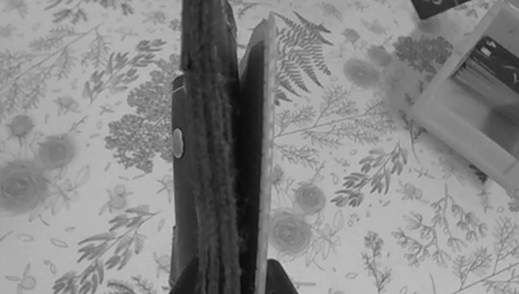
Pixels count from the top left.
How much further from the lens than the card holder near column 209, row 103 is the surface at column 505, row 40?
55.8 cm

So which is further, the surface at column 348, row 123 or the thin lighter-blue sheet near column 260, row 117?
The surface at column 348, row 123

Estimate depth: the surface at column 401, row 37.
65.4 cm

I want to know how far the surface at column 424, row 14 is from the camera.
50.2 cm

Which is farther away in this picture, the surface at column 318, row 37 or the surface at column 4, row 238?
The surface at column 318, row 37

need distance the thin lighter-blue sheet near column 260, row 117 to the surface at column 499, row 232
52.5 cm

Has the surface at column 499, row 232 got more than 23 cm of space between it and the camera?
Yes

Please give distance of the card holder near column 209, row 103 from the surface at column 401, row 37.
62.3 cm

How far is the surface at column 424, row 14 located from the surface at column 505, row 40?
17.7 cm

